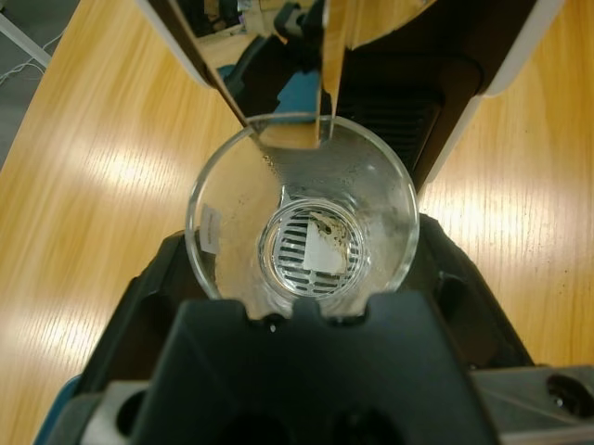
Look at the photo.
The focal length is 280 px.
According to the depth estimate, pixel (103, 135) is 26.0 centimetres from the camera.
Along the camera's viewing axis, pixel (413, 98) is 8.3 centimetres out.
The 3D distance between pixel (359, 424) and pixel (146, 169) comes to 26.3 centimetres.
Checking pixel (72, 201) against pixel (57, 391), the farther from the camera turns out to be pixel (72, 201).
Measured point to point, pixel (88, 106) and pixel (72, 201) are 10.3 centimetres apart.
